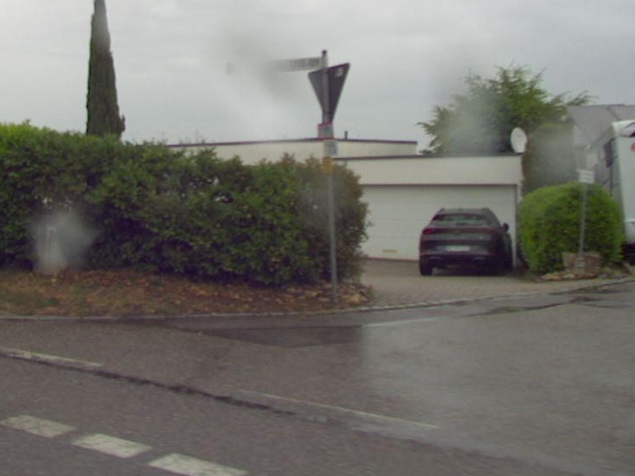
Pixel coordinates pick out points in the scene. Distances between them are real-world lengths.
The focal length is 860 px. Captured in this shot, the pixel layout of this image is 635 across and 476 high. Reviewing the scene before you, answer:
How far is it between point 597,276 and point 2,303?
9.09 m

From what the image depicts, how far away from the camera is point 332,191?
37.4 ft

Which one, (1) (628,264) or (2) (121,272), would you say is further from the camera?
(1) (628,264)

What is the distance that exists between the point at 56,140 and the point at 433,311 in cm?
523

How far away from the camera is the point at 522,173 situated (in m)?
23.3

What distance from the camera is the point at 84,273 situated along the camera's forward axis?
11067mm

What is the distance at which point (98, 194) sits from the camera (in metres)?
10.6

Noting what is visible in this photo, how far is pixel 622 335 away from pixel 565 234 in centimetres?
699

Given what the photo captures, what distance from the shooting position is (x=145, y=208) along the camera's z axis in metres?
10.5

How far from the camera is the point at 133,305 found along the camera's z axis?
9959mm

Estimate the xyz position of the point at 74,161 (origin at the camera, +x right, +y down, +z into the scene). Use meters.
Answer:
(-3.19, -0.97, 10.95)

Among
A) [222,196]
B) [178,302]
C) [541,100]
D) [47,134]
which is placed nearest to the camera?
[178,302]

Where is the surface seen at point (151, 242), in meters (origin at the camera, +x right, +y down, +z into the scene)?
(-2.09, 0.07, 10.72)

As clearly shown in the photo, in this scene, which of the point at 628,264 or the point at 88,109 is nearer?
the point at 628,264

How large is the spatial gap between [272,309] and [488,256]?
33.0 feet

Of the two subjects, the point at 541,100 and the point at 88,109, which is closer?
the point at 88,109

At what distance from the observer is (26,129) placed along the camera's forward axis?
11.4m

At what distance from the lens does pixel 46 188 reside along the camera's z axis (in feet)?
36.1

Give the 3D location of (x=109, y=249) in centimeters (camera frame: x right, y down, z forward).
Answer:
(-274, 16, 1111)

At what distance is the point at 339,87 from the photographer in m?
10.6

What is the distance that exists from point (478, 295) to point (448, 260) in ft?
26.7

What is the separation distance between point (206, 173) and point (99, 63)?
2051 centimetres

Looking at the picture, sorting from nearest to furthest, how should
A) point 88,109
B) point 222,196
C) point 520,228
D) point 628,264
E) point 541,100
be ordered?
point 222,196 < point 628,264 < point 520,228 < point 88,109 < point 541,100
